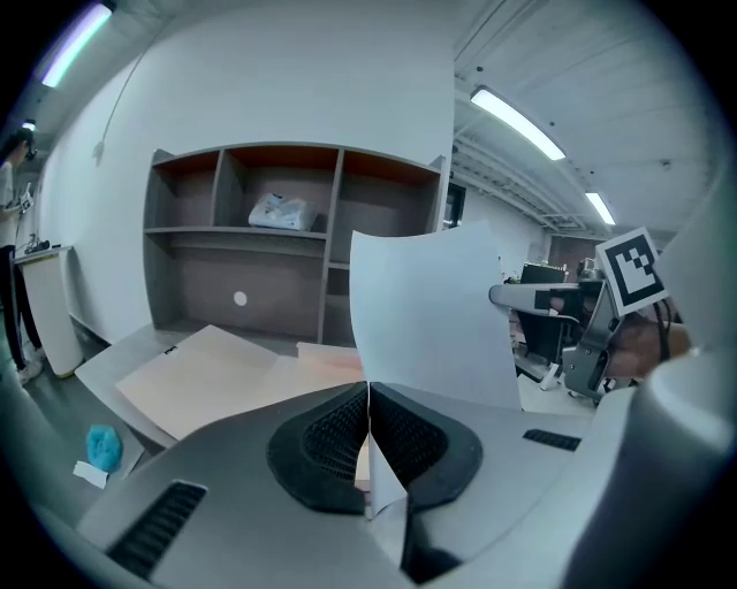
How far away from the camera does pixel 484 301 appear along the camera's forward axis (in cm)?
18.8

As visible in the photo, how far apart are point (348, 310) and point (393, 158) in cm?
46.0

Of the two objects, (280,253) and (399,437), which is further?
(280,253)

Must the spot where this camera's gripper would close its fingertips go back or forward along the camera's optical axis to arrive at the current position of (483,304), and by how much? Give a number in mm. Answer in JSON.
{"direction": "forward", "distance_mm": 77}

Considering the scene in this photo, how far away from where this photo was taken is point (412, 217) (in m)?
0.52

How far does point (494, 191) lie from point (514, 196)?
0.60m

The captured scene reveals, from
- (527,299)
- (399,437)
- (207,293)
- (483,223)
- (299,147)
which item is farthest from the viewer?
(207,293)

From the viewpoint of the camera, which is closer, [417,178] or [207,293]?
[417,178]

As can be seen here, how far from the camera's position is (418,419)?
65 mm

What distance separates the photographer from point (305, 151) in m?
0.34

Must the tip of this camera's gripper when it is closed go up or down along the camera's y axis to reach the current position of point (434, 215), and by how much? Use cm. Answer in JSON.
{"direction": "up", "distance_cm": 26.1}

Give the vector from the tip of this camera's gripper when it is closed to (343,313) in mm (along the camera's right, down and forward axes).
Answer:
(-86, 4, 472)

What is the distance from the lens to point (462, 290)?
18.8 cm

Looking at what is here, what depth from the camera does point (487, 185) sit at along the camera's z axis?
265.4cm

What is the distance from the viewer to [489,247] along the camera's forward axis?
20.0 centimetres

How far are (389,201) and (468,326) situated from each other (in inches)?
18.00

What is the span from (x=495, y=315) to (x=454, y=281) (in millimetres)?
69

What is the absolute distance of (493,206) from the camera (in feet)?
9.88

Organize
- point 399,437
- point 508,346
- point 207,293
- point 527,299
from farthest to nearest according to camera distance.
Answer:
point 207,293, point 508,346, point 527,299, point 399,437

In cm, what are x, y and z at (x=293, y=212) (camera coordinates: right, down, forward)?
(-18.2, -21.0, 38.7)

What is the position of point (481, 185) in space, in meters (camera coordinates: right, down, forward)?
(2.204, -2.133, 2.641)

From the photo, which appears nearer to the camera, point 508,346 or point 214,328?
point 508,346

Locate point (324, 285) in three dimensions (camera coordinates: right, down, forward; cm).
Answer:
(-10.4, -2.6, 41.6)

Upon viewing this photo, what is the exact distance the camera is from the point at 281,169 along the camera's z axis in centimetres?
43.0

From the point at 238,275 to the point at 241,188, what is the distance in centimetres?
28.1

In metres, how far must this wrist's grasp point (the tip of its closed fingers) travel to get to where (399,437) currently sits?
0.04

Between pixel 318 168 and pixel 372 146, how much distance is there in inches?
7.18
